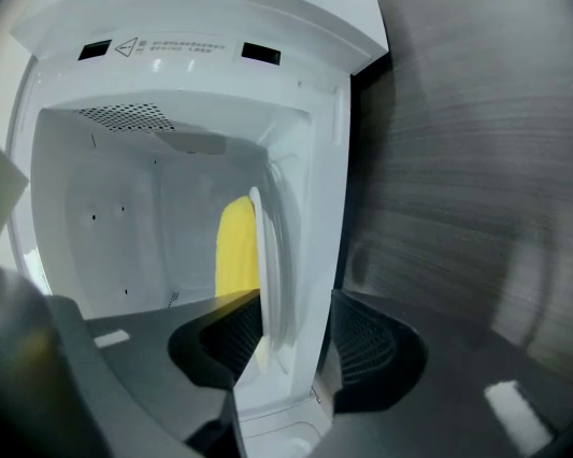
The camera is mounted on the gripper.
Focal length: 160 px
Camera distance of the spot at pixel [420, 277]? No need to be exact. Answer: It's about 7 centimetres away.
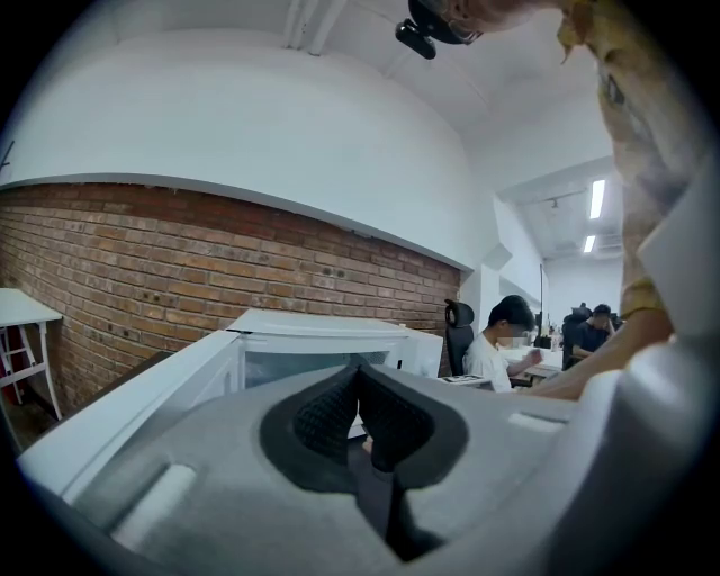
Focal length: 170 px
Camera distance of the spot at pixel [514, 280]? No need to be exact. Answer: It's about 159 centimetres away.
